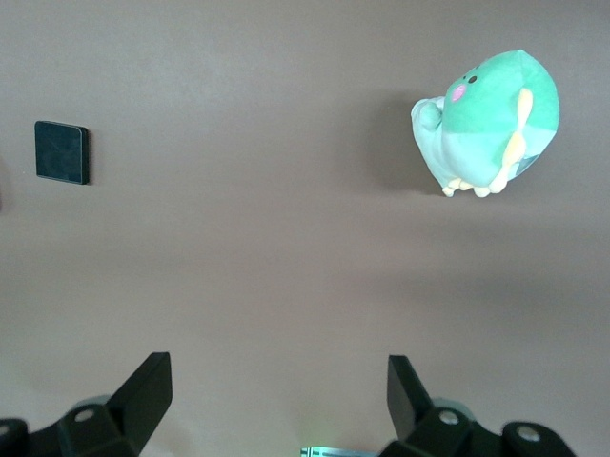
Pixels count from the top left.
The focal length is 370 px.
Taking the spot at (419, 394) as the reference, how far behind it is the spot at (261, 224) in depth? A rough figure will do.
44 cm.
When you look at this photo, can you tell me which of the two, the spot at (360, 276) or the spot at (506, 121), is positioned farther away from the camera that took it?
The spot at (360, 276).
If I drew a straight line from the spot at (394, 69) to the spot at (419, 394), how long would it be? A rough figure will do.
47 cm.
How far back from the lens is the spot at (394, 69)? A rough figure will do.
49 cm.
What's the straight distance from the spot at (506, 121) over to the spot at (261, 224)? A rough figure will do.
35 cm.
How far does the camera sit from the spot at (92, 75)? A rough figure will do.
52 cm.
Compute the depth of the spot at (272, 310) in camera coordinates. A rough figure will do.
59 cm.
